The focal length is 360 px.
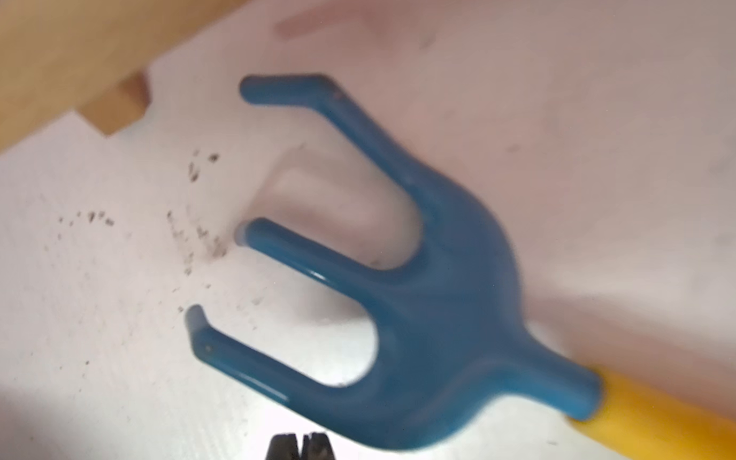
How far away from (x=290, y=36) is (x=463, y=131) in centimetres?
5.5

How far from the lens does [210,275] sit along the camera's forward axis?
119 mm

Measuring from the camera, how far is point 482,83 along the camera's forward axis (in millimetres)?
103

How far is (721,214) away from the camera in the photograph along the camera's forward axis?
0.104 meters

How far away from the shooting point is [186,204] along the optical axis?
11.5 centimetres

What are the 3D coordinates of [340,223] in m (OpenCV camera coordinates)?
(-0.009, -0.002, 0.113)

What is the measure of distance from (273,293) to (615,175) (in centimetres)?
10.1

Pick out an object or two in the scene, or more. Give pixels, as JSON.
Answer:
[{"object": "blue rake", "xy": [439, 330]}]

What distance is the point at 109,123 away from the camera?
10.6 centimetres

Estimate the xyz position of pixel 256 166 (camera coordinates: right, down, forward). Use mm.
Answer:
(-36, -19, 111)

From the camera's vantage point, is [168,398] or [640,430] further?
[168,398]

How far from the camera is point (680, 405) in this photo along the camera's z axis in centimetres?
10.5

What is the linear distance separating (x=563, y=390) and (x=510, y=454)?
3.9 centimetres

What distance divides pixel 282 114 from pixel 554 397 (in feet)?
0.336

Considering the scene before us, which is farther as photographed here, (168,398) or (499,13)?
(168,398)

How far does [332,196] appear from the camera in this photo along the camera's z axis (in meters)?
0.111

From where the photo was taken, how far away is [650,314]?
0.360 feet
